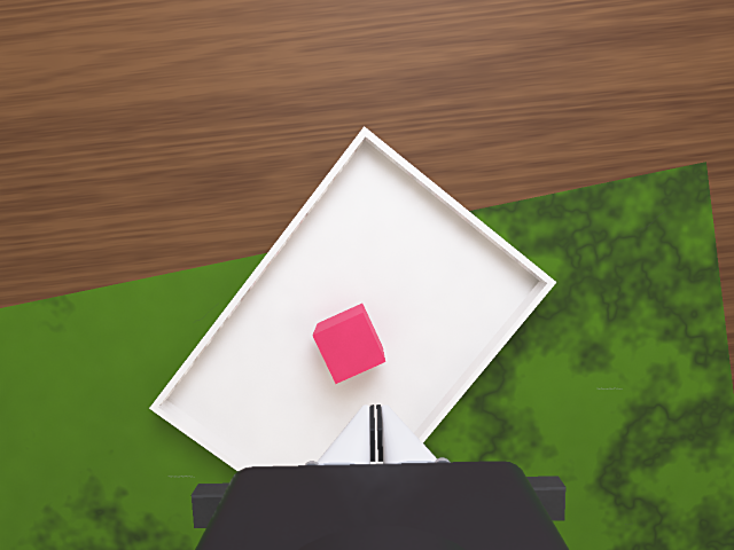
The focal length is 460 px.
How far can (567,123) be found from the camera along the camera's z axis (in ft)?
0.94

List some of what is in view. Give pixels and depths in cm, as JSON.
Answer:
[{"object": "block", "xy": [349, 343], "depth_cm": 26.4}, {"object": "tray", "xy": [330, 267], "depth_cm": 29.1}]

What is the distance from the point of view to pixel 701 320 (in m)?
0.30

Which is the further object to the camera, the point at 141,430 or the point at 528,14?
the point at 141,430

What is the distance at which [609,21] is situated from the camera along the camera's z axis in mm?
280

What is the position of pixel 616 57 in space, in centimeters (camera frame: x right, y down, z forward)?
(15.4, -13.4, 28.3)

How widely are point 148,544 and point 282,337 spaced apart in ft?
0.57

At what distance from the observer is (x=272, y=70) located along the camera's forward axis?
28.0 centimetres

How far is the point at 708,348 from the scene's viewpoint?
30.4 centimetres

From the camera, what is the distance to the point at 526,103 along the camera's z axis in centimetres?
28.5

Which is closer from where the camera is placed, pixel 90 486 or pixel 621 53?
pixel 621 53

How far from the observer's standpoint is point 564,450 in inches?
12.23

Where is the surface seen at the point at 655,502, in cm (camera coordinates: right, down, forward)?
(19.9, 15.7, 31.6)

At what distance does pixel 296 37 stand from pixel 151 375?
0.766ft

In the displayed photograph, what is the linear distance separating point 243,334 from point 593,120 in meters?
0.26

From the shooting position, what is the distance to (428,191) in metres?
0.29

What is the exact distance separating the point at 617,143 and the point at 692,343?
0.14 metres

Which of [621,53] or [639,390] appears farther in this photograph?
[639,390]
